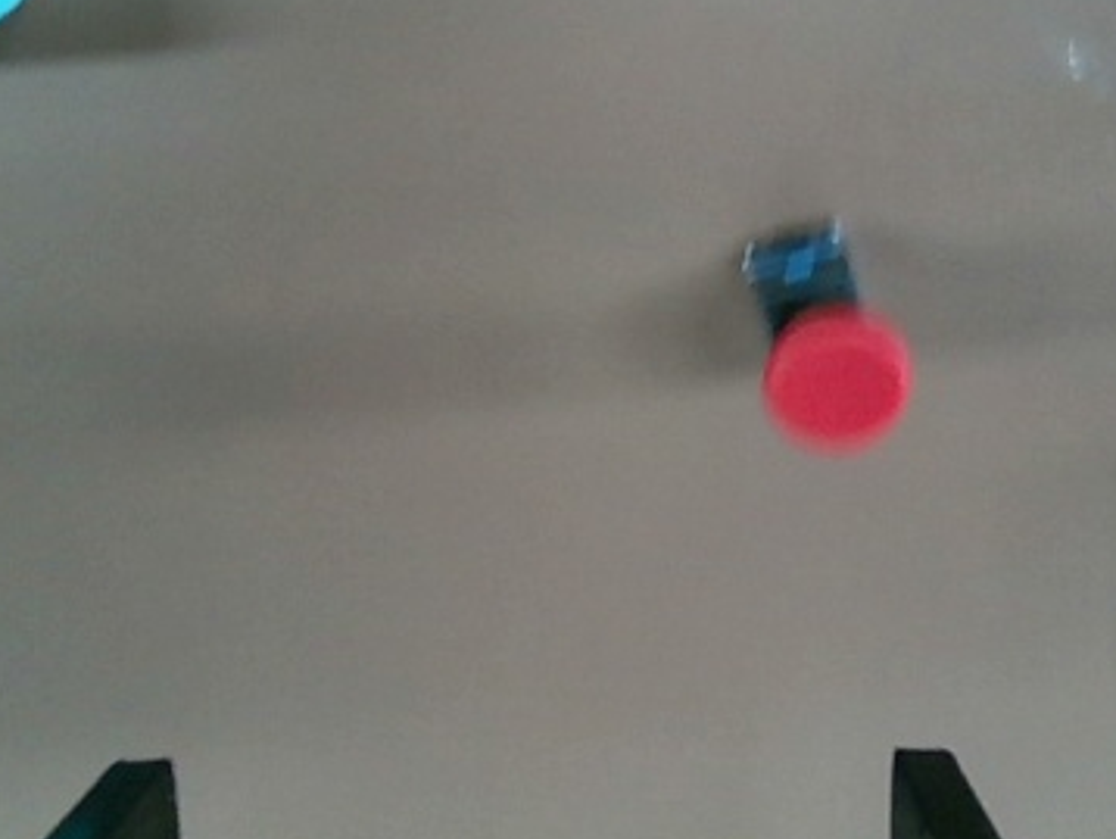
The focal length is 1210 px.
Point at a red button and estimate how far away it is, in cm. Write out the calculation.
Position in the image: (840, 366)
Edges: (765, 378), (911, 378)
Size in the image = 911 - 765 = 146 px
Physical size ≈ 3.7 cm
Distance = focal length · physical size / size in the image = 1210 · 3.7 / 146 = 30.7 cm
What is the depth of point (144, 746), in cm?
45.6
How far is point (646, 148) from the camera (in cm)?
36.5
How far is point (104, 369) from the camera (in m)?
0.394
